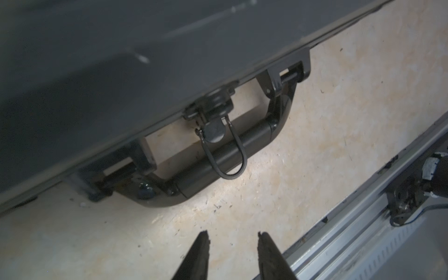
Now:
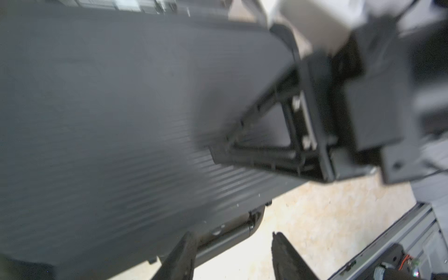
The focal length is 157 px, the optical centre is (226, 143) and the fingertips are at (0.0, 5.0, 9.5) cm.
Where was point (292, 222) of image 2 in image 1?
[328, 116]
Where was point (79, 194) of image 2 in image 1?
out of view
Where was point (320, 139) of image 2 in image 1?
out of view
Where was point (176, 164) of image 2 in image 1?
out of view
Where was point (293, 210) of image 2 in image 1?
[331, 98]
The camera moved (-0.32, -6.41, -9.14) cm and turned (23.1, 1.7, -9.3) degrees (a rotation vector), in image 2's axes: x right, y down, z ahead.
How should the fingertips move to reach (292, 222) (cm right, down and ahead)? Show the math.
In image 1: (328, 116)
Lens distortion: small
Corrected for the turn = (328, 116) rotated by (-23.1, -1.7, 9.3) degrees = (323, 197)
Disparity in x = 323 − 292 = 31 px
Pixels from centre = 323 − 226 = 97 px
Depth = (focal length × move right − pixels from centre × move ahead) / disparity = (157 × (-0.32) − 97 × (-9.14)) / 31 = (-50.24 − (-886.58)) / 31 = 836.34 / 31 = 27.0 cm
Right of the camera ≈ 11.4 cm
Down from the camera ≈ 12.8 cm
From the fingertips = (right, down, depth) − fingertips = (11.4, 12.8, 27.0) − (0.0, 5.0, 9.5) = (11.4, 7.8, 17.5) cm
If I closed now, would that point be between the fingertips? no
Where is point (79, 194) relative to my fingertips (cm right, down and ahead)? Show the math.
In image 1: out of view, so can't triangulate
Depth by eye ≈ 10.5 cm
Right of the camera ≈ -9.9 cm
Down from the camera ≈ 3.2 cm
From the fingertips = (right, down, depth) − fingertips = (-9.9, 3.2, 10.5) − (0.0, 5.0, 9.5) = (-9.9, -1.8, 1.0) cm
If I closed now, would that point be between the fingertips? no
